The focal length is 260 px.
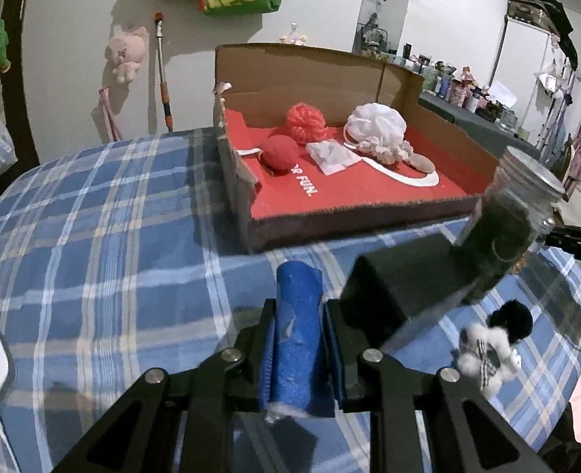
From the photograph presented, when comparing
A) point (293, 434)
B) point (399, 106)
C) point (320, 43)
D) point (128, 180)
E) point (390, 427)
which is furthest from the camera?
point (320, 43)

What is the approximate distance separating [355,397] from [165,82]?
1245 millimetres

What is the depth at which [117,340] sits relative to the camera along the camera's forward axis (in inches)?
5.01

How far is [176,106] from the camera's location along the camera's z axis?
1.039 meters

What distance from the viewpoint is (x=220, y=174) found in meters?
0.269

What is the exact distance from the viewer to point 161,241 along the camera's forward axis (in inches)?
7.56

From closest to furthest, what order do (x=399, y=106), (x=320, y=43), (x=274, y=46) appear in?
1. (x=274, y=46)
2. (x=399, y=106)
3. (x=320, y=43)

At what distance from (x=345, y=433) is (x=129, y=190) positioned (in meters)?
0.288

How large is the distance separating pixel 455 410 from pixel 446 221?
263mm

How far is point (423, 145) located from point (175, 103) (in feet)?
3.669

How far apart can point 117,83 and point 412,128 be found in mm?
1221

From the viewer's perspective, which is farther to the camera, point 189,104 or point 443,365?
point 189,104

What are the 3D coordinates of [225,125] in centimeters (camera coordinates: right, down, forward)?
(-5.8, -9.7, 20.6)

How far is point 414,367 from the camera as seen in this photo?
139mm

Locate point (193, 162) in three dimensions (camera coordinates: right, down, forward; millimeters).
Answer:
(-117, -88, 286)

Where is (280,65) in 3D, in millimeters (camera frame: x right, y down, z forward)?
(-17, -254, 322)

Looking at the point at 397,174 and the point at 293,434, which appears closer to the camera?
the point at 293,434

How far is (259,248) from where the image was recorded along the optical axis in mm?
196

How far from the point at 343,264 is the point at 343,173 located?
5.52 inches

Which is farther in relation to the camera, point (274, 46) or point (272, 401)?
point (274, 46)

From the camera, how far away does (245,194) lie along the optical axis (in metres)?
0.163

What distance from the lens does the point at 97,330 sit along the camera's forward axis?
0.420 feet

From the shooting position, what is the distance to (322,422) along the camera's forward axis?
0.368 feet
